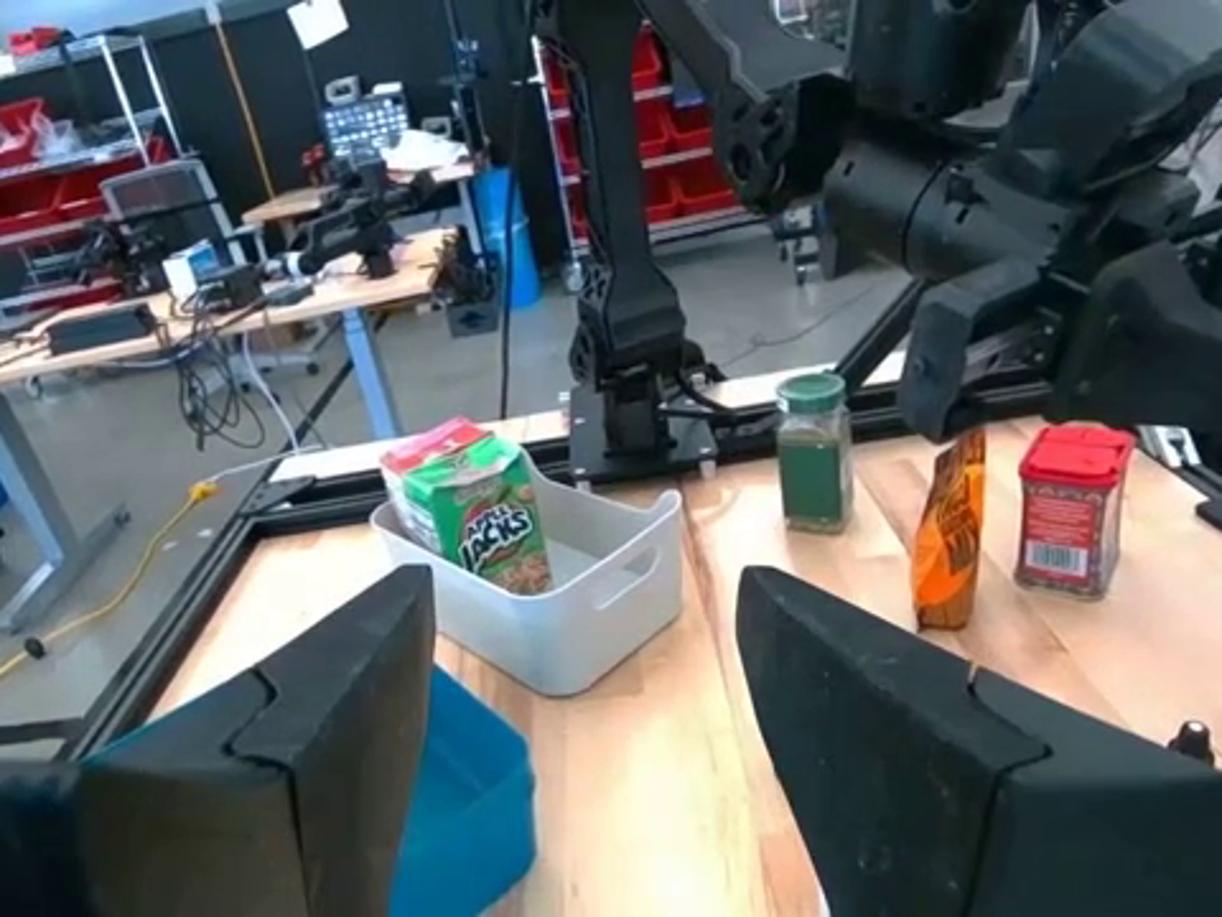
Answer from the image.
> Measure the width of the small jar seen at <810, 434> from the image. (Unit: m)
0.047m.
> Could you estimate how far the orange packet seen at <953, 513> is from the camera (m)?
0.452m.
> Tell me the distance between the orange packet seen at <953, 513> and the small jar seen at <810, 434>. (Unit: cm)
12.5cm.
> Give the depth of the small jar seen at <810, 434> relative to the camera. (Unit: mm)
560mm.
